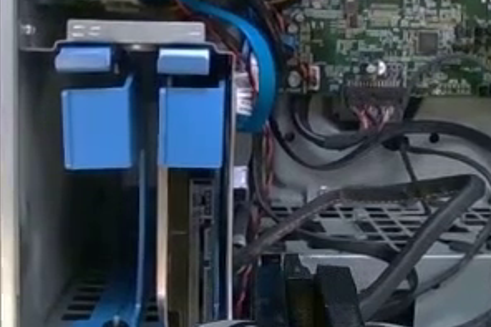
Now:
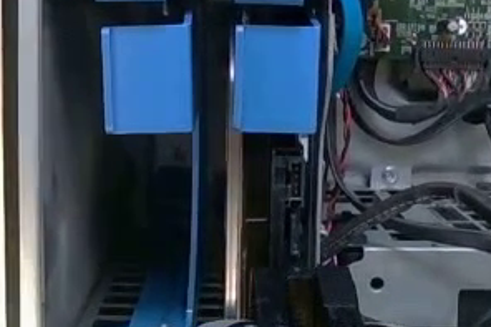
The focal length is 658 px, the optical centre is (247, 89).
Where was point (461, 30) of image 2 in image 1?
[381, 71]
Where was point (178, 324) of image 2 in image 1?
[128, 316]
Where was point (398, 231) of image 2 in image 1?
[309, 241]
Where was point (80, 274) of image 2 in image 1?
[51, 277]
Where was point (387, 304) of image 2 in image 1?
hidden
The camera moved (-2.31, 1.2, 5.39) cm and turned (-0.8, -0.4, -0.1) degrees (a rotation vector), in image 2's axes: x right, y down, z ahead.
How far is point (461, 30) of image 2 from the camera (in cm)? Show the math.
Match in image 1: (381, 71)
Lens distortion: small
With the camera's turn undone = (381, 71) rotated by (0.8, 0.4, 0.1) degrees = (386, 62)
Parallax in x = 386 - 461 = -75 px
Pixels from centre = 386 - 247 = 139 px
Depth = (focal length * move right - pixels from centre * move ahead) / parallax = (658 * (-2.31) - 139 * 5.39) / (-75) = (-1519.98 - 749.21) / (-75) = -2269.19 / (-75) = 30.3 cm
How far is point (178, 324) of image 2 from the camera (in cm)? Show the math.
Match in image 1: (128, 316)
Lens distortion: small
With the camera's turn undone = (128, 316) rotated by (0.8, 0.4, 0.1) degrees = (133, 305)
Parallax in x = 133 - 178 = -45 px
Pixels from centre = 133 - 247 = -114 px
Depth = (focal length * move right - pixels from centre * move ahead) / parallax = (658 * (-2.31) - (-114) * 5.39) / (-45) = (-1519.98 - (-614.46)) / (-45) = -905.52 / (-45) = 20.1 cm
